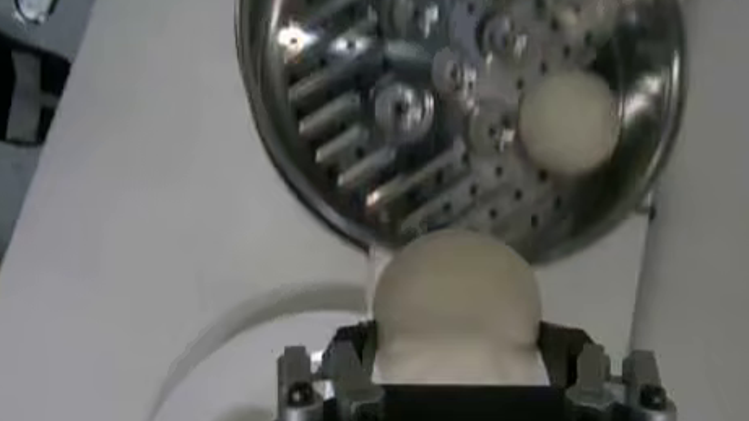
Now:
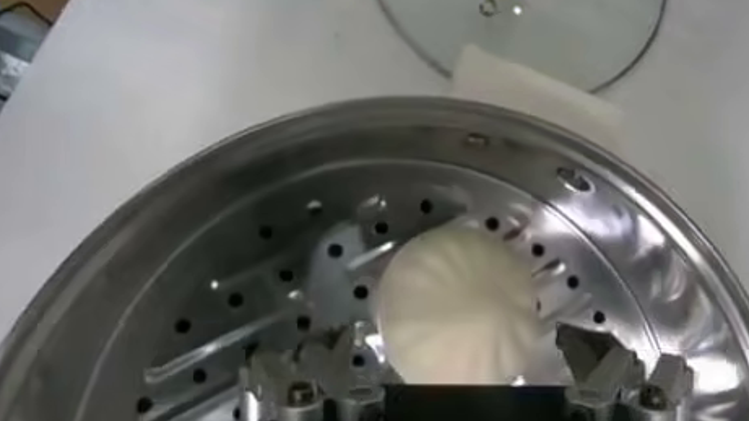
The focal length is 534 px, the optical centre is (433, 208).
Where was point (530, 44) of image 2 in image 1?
out of view
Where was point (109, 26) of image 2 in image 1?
out of view
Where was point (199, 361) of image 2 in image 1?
[320, 15]
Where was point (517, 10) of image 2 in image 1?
out of view
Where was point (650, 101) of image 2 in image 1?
out of view
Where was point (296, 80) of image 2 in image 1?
out of view
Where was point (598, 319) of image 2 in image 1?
out of view
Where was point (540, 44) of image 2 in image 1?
out of view
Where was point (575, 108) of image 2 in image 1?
out of view
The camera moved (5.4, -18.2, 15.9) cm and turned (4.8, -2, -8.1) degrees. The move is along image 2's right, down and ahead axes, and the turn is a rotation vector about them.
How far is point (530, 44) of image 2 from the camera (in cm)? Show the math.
Match in image 1: out of view, so can't triangulate
Estimated depth ~ 44.6 cm
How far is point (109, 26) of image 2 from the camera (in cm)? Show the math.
Match in image 1: out of view, so can't triangulate
Estimated depth ~ 38.6 cm
